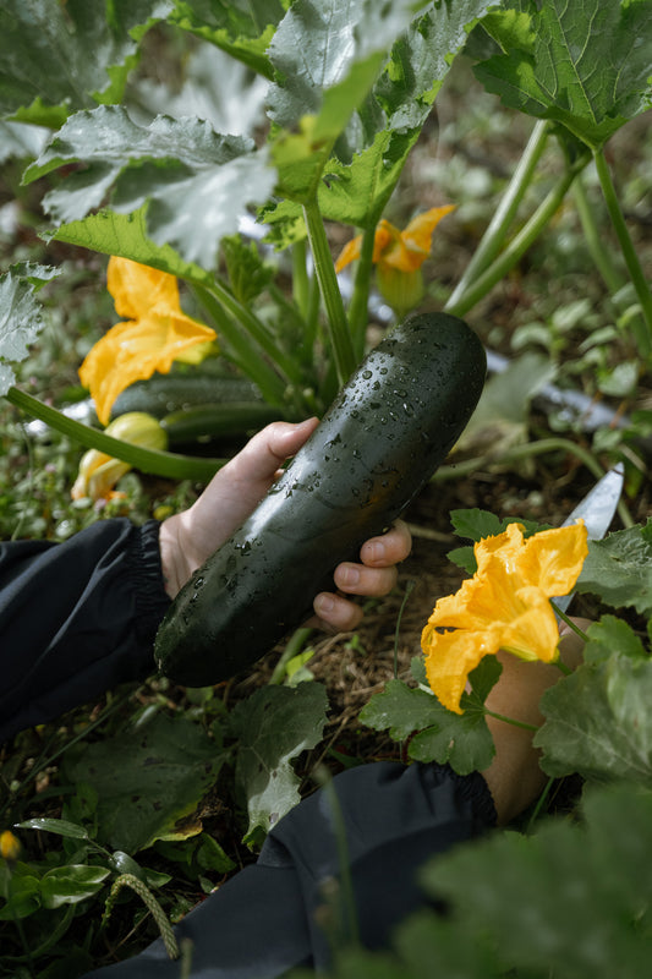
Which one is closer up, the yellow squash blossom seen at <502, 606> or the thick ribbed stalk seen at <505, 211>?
The yellow squash blossom
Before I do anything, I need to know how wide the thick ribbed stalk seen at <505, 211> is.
Around 1.3 centimeters
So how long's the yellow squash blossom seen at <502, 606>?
Around 10.6 centimeters
